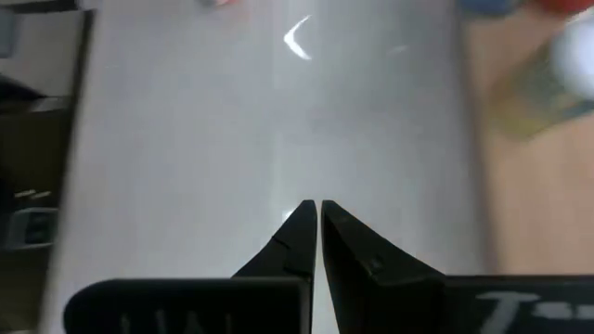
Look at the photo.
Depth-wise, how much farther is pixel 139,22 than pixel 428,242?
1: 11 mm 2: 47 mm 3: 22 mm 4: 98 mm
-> 4
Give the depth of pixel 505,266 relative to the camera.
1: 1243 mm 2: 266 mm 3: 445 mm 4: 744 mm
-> 2
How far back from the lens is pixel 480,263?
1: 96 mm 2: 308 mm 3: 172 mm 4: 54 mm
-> 2
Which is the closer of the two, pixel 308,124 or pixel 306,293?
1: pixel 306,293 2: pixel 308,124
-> 1
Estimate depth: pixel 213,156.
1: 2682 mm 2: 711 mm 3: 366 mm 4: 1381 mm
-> 3
